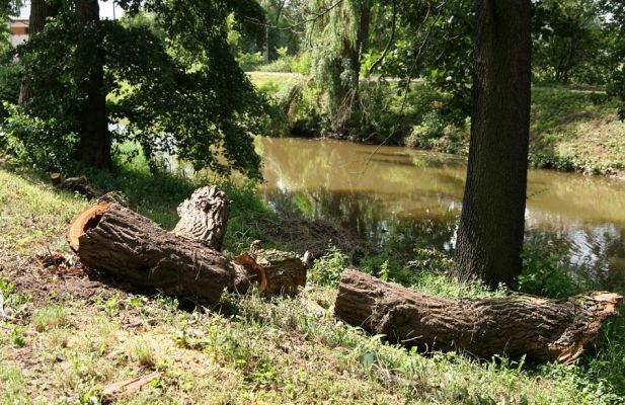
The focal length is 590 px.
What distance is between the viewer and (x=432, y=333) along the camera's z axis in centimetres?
556

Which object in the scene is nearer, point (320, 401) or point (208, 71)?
point (320, 401)

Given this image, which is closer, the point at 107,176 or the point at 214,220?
the point at 214,220

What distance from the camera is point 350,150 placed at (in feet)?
84.9

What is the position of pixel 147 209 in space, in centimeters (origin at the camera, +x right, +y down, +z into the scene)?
(-273, 11, 971)

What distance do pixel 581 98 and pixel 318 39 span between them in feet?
37.1

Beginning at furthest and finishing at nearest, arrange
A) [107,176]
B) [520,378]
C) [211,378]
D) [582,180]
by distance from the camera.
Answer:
[582,180]
[107,176]
[520,378]
[211,378]

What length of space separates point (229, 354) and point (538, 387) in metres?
2.62

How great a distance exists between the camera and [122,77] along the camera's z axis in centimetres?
1138

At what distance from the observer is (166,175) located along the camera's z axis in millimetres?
12898

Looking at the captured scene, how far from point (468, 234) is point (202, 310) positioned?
3.83 metres

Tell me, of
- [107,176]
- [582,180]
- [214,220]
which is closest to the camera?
[214,220]

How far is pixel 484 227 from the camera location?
734 cm

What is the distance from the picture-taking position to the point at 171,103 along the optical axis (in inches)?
444

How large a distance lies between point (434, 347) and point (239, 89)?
8.11 meters

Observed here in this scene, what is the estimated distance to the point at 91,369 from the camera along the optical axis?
387 cm

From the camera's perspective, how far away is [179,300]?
5.25 metres

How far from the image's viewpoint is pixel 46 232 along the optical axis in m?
6.62

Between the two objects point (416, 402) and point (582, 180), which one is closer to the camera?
point (416, 402)

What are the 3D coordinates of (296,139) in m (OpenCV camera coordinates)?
(-0.82, -3.19, 29.67)

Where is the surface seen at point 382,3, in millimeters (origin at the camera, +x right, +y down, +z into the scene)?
(1091, -3107, 9180)

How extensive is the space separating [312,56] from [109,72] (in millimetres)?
16358

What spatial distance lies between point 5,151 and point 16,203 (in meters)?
4.51
